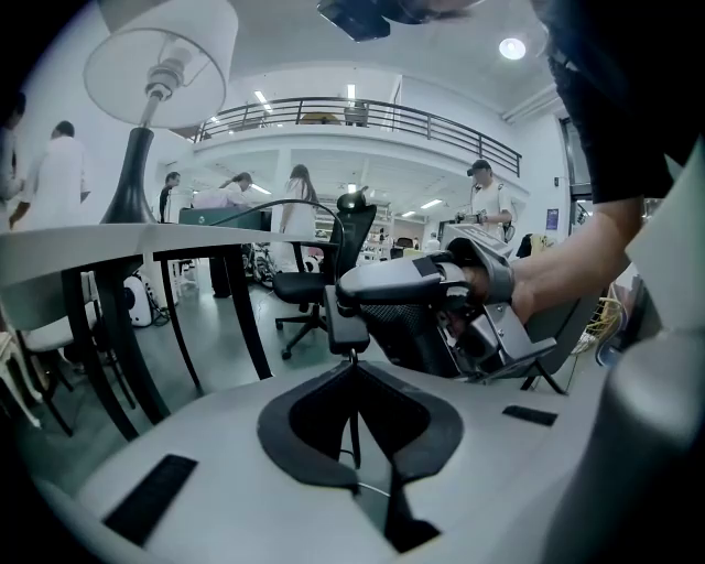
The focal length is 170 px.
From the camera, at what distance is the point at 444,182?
326.6 centimetres

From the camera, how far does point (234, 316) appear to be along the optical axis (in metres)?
1.335

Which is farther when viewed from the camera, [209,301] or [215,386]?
[209,301]

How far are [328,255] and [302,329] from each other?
558mm

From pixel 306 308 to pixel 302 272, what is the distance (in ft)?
1.085

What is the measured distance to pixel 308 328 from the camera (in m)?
1.138

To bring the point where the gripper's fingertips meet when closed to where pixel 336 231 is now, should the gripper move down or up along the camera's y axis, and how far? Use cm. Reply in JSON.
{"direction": "up", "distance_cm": 46.8}

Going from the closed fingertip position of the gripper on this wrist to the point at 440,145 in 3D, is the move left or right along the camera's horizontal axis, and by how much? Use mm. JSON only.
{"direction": "right", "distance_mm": 1606}

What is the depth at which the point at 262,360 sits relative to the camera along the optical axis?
0.532 m

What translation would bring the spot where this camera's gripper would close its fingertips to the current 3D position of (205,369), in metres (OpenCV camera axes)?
(-0.850, 0.453, 0.602)

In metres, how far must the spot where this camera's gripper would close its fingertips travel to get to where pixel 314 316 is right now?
1.162

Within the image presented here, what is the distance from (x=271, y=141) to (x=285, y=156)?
0.478 metres

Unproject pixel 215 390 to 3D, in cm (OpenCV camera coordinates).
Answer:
(-68.8, 55.0, 61.3)

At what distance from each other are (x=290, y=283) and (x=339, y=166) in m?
3.521

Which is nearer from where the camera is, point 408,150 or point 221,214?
point 221,214

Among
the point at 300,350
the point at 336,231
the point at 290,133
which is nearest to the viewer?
the point at 300,350

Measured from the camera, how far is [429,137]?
2526 millimetres

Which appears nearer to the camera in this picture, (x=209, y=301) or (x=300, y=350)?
(x=300, y=350)

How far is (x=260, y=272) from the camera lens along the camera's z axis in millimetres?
2265

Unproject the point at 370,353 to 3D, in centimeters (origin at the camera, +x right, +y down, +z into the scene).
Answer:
(13.6, 51.7, 115.0)

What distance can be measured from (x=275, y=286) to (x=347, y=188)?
4231mm

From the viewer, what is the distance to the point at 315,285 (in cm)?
99.0

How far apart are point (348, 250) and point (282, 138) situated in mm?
2967

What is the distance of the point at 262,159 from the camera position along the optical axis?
2867 millimetres

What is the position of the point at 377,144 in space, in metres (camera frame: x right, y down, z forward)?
(0.443, -2.396, 2.423)

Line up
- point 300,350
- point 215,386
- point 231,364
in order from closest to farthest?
1. point 215,386
2. point 231,364
3. point 300,350

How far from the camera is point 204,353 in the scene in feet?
2.726
